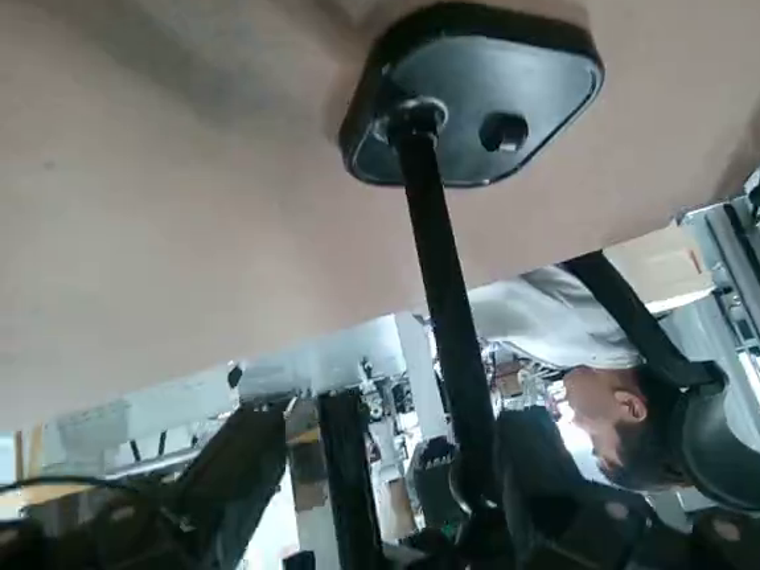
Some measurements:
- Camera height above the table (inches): 7
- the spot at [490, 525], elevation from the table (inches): 8
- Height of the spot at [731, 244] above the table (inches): 2
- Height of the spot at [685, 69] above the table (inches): 0
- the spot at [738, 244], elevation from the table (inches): 2
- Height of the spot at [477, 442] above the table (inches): 7
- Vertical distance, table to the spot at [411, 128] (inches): 1
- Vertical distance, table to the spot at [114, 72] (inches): 0
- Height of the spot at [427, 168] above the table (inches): 2
